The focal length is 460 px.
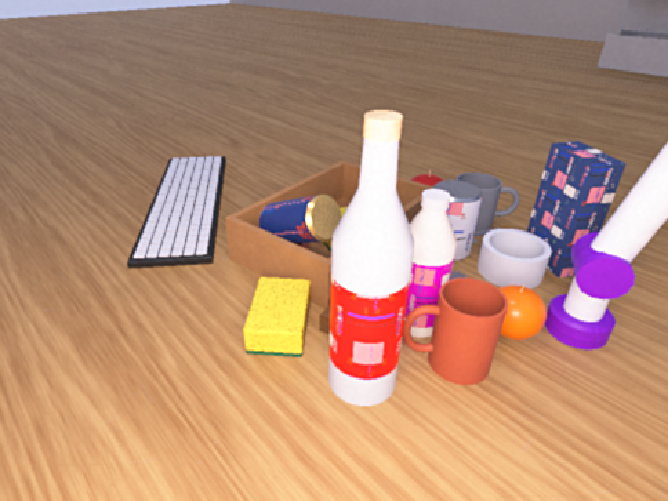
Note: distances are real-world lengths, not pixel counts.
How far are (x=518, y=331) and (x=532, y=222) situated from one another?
0.254m

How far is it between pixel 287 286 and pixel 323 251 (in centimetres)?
15.4

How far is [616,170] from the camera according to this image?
0.624 metres

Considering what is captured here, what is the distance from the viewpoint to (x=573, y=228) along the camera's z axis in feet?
2.182

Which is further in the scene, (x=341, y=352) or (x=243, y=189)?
(x=243, y=189)

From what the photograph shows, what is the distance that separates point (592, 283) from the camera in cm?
53.7

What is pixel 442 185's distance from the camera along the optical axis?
71.6cm

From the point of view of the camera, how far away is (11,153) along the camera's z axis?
1.092 m

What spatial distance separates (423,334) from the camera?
58.8 centimetres

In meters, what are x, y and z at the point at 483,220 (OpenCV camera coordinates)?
(0.257, -0.053, 0.809)

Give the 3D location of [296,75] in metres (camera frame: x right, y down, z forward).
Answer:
(-0.157, -0.721, 1.874)

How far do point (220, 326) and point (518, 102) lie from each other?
134.6 cm

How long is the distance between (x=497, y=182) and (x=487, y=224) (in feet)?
0.242

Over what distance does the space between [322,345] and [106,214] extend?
527mm

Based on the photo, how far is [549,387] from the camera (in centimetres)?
53.0

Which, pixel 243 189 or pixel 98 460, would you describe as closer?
pixel 98 460

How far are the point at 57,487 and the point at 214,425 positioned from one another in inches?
5.80

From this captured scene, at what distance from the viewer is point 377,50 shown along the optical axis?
238.8 cm

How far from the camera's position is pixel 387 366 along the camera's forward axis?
1.557ft

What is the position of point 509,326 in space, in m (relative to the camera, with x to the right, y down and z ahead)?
(0.209, 0.090, 0.563)
